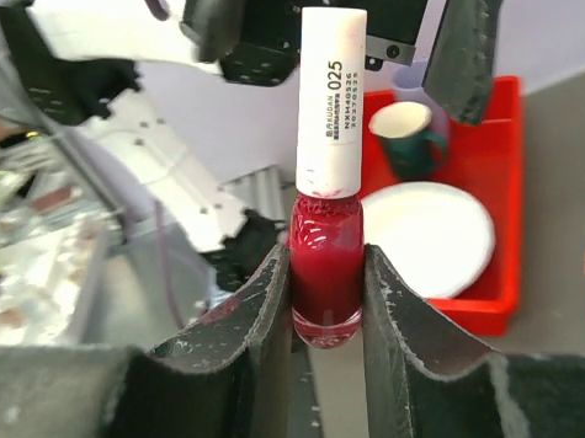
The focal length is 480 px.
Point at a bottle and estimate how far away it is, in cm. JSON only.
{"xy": [325, 225], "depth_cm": 11.9}
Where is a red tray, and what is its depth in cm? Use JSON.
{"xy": [484, 166], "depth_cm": 74.0}
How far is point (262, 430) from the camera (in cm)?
7.8
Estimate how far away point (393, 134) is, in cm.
71.2
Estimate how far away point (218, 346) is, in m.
0.078
